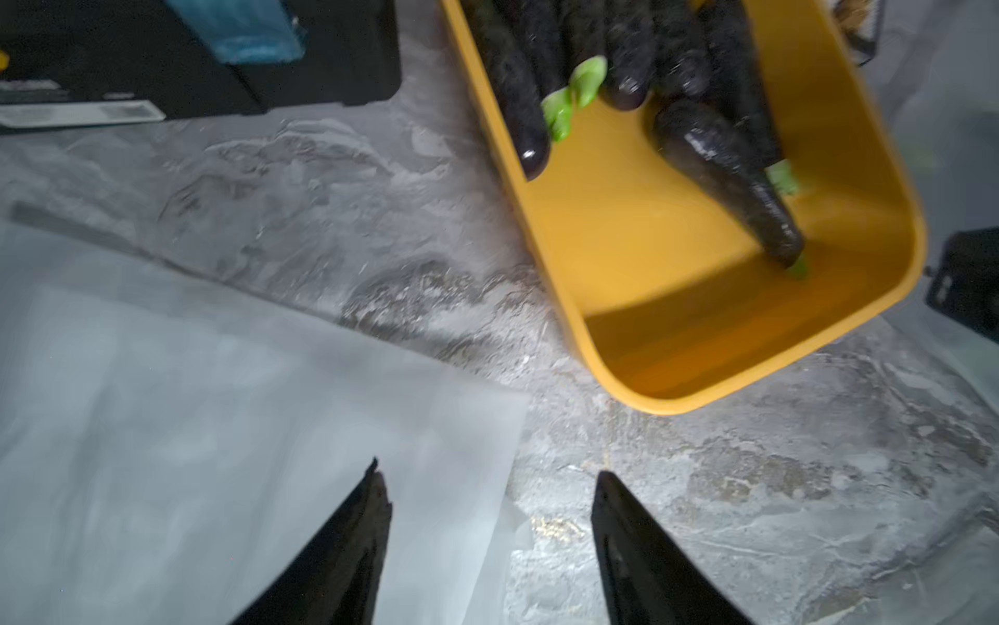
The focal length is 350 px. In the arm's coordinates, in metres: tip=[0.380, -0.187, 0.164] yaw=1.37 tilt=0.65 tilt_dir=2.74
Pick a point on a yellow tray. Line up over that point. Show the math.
Yellow tray: at (639, 226)
Spot straight below the gripper: (461, 411)
Gap right in the image ≈ 0.139 m
Gap up in the image ≈ 0.128 m
Image right, in the arm's axes = (cos(yaw), sin(yaw)) = (cos(1.37), sin(1.37)) = (0.199, 0.980)
Image up, in the arm's axes = (-sin(yaw), cos(yaw)) = (-0.980, 0.199)
Move = gap right * image right + gap up * image up = 0.139 * (0.199, 0.980) + 0.128 * (-0.980, 0.199) = (-0.098, 0.162) m
Goal = tip + move = (0.380, -0.187) + (-0.098, 0.162) = (0.282, -0.025) m
Length of the move = sqrt((-0.098)^2 + 0.162^2) = 0.189 m
Lined up to begin with (within 0.02 m)? 0.189 >= 0.02, so no
